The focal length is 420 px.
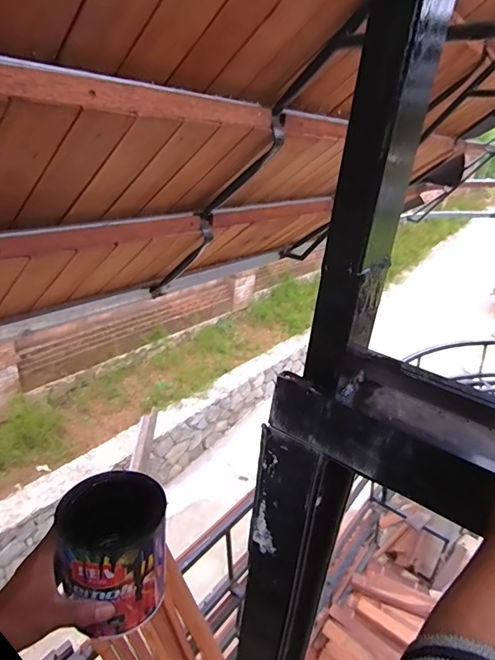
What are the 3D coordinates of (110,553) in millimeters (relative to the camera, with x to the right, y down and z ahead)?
(-127, 208, 392)

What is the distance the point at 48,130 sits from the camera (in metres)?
0.480

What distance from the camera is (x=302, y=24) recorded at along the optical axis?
1.983ft

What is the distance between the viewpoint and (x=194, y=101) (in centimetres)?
60.0

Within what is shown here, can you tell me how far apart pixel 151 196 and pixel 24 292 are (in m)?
0.290

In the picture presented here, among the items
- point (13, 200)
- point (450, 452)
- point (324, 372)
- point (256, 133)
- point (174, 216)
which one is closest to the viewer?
point (450, 452)

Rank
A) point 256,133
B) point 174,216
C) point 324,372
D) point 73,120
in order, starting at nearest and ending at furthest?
point 324,372
point 73,120
point 256,133
point 174,216

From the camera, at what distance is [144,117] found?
534 mm

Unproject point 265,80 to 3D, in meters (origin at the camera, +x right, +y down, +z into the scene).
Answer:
(0.030, -0.412, 0.693)

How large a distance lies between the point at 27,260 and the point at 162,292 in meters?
0.483

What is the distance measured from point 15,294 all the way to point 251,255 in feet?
2.643

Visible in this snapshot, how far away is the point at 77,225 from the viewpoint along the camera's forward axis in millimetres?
711

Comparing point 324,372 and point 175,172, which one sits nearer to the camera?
point 324,372

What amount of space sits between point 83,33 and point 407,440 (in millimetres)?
509

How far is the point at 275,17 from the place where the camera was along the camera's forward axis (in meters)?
0.566

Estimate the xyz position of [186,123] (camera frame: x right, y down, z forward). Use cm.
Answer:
(-8.7, -29.1, 59.5)

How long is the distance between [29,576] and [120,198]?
56.2cm

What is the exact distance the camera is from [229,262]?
1.342 m

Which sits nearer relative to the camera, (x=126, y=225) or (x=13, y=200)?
(x=13, y=200)

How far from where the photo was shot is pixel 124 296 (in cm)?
104.0

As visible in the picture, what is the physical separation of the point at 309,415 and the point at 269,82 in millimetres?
617

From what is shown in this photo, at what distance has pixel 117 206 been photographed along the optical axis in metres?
0.748

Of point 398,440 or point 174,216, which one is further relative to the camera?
point 174,216
